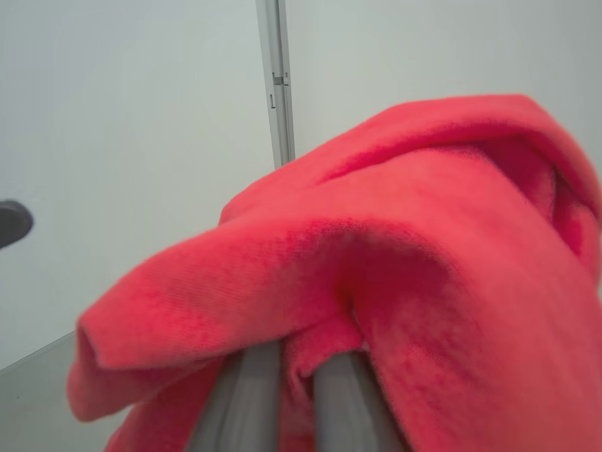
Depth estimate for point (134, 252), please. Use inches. 27.5
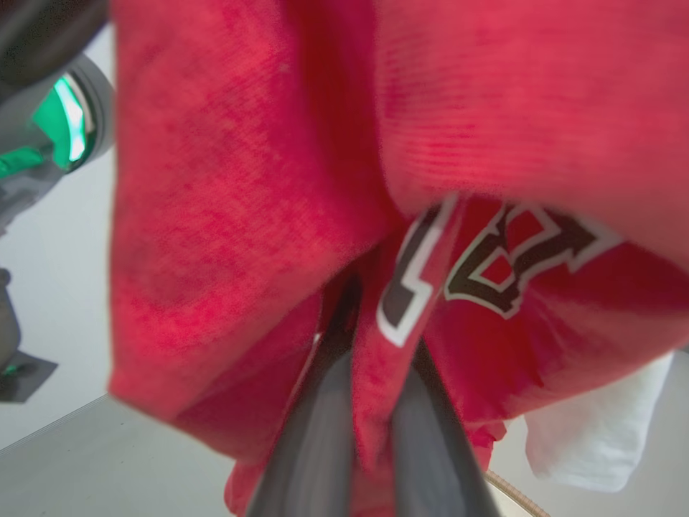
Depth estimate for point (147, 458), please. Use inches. 23.1
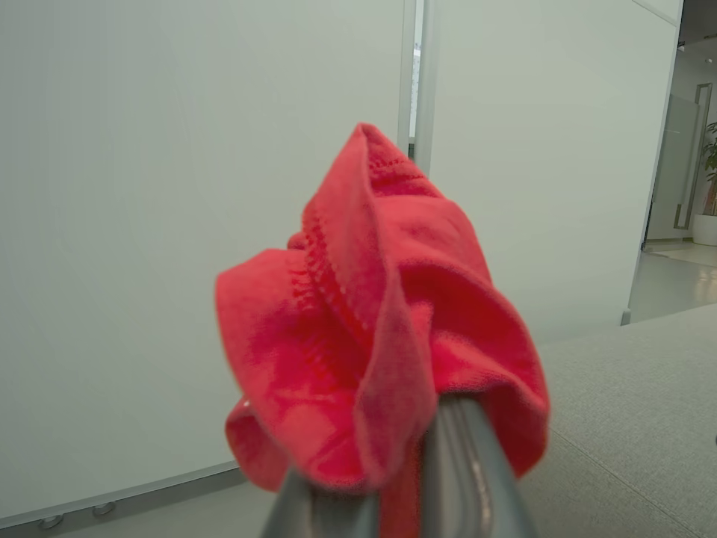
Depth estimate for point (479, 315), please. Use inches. 2.7
